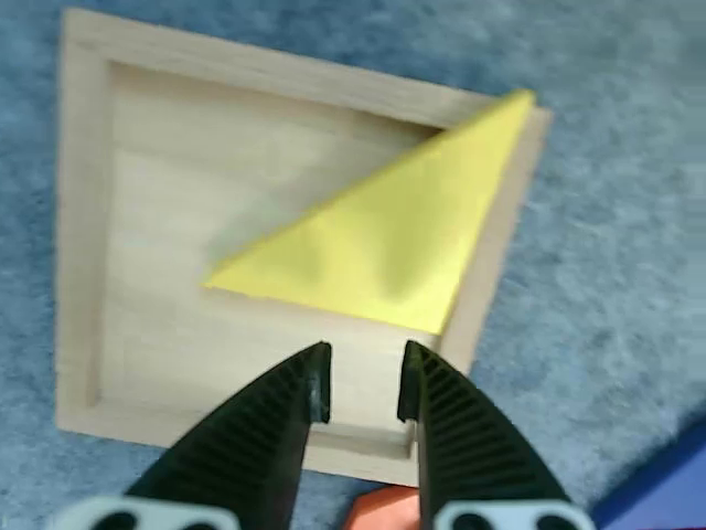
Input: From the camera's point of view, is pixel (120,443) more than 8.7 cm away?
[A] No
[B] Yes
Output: B
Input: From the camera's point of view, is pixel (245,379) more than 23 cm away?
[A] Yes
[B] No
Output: B
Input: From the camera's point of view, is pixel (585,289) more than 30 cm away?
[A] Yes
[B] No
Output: B
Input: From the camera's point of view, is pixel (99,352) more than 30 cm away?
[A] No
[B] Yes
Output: A
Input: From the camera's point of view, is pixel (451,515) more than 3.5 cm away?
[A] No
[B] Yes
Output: B
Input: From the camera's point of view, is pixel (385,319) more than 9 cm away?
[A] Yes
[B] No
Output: A
